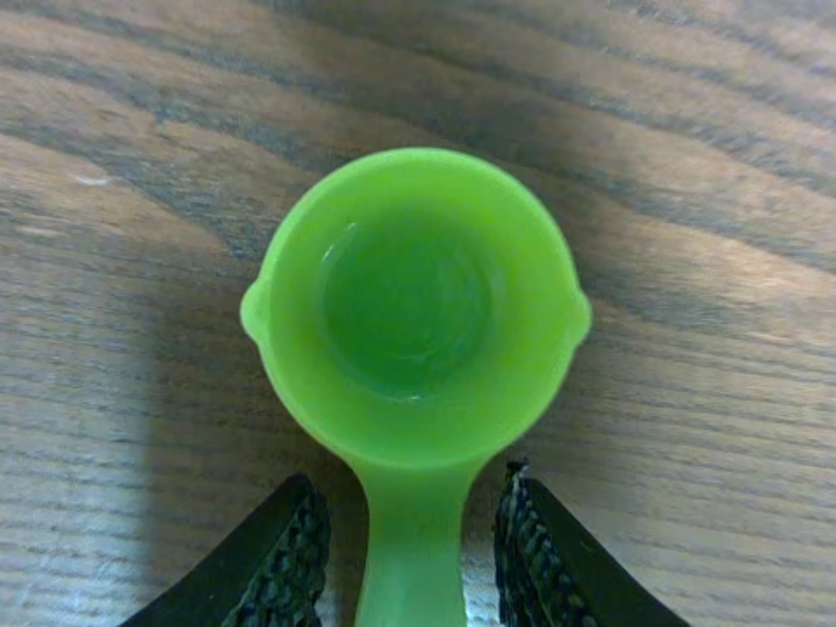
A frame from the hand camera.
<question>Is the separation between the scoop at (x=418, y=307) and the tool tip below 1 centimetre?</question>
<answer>no</answer>
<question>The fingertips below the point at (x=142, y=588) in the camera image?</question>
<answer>no</answer>
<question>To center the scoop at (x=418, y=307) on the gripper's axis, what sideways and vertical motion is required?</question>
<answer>right by 0.1 cm, then up by 3.2 cm</answer>
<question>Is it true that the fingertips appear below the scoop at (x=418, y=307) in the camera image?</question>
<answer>yes</answer>
